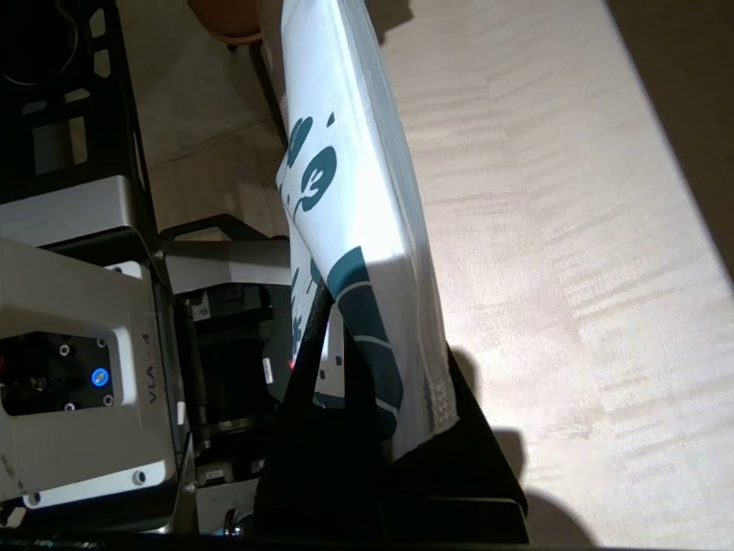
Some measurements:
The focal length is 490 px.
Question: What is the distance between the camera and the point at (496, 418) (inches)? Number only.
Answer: 10.9

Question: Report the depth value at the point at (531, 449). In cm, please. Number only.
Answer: 27.2

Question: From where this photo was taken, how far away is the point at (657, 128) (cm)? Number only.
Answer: 29.8

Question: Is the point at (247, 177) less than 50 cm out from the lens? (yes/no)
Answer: no

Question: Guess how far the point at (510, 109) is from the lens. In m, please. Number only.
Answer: 0.309

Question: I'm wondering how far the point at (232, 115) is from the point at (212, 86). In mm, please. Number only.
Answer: 115

